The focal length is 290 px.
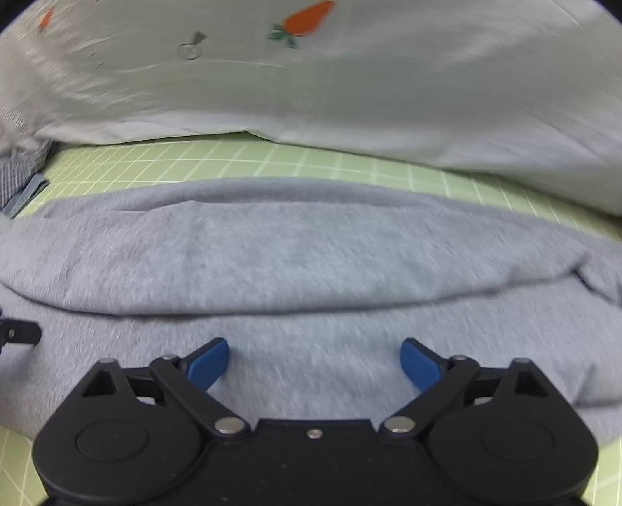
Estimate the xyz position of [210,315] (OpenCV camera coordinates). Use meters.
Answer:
(-0.065, 0.028, 0.165)

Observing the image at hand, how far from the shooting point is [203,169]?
281 millimetres

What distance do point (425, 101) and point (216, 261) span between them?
0.240m

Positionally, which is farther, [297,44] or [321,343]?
[297,44]

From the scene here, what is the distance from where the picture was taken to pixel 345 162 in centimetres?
28.7

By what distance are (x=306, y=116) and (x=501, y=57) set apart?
215 millimetres

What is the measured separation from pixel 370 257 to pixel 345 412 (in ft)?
0.325

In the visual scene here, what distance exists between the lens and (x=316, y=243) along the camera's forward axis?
7.58 inches

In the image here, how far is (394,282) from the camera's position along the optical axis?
17.5 centimetres

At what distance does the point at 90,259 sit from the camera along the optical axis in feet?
0.602

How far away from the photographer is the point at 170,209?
22.0 centimetres

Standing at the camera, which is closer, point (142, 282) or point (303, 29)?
point (142, 282)

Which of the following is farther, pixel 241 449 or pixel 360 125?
pixel 360 125

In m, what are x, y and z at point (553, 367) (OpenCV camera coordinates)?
(0.163, 0.068, 0.143)

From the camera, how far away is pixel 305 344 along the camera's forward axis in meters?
0.155

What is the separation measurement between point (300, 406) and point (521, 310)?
0.553 ft

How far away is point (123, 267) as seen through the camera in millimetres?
179
